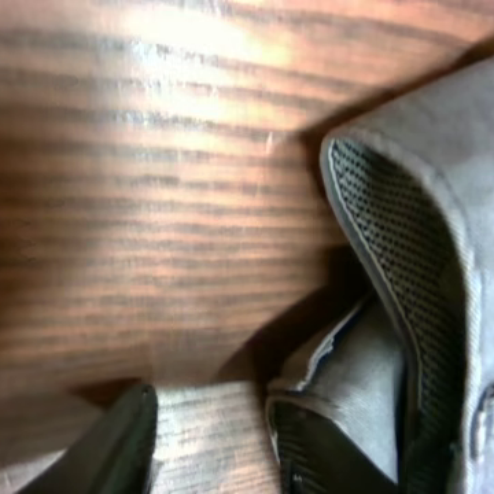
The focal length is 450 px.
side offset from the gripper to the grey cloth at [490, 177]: Right by 63 millimeters.
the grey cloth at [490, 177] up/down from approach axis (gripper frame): Up by 42 millimeters.
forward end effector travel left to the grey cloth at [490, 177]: 28 millimeters.
